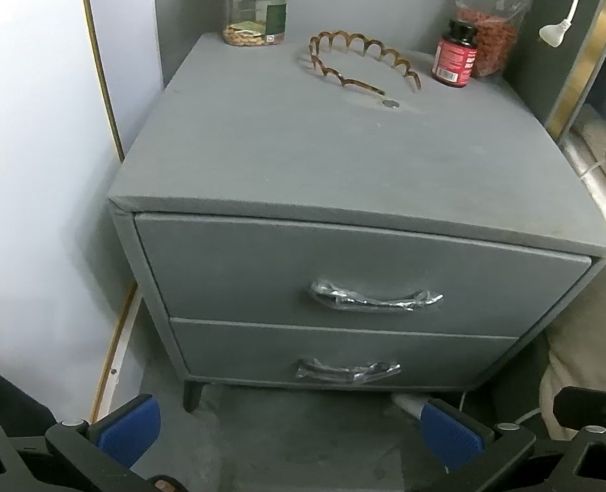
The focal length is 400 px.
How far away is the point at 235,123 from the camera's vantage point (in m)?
0.422

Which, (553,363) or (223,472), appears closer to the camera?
(553,363)

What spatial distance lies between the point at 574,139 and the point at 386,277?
413 mm

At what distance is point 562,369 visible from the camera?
0.458 metres

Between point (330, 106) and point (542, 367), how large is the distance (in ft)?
1.657

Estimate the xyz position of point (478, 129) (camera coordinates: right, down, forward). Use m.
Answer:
(0.234, -0.164, 0.478)

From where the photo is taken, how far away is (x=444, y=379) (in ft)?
2.174

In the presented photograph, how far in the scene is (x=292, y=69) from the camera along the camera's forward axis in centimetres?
53.1

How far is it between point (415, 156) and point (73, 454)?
0.416 metres

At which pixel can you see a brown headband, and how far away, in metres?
(360, 58), 0.577 metres

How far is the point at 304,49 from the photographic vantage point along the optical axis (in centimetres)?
59.1

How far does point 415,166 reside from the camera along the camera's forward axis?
40.4cm

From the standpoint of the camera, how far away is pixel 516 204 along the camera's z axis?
38.8cm

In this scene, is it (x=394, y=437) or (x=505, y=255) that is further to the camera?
(x=394, y=437)

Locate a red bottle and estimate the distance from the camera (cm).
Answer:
[455,52], 50.2 cm

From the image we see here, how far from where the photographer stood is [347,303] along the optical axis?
1.509ft

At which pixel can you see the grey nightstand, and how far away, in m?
(335,152), 0.404 m

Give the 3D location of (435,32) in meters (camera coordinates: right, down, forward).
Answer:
(0.233, -0.388, 0.600)

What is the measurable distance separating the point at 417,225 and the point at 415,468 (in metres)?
0.591

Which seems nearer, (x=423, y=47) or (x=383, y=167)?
(x=383, y=167)

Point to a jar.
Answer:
(254, 14)
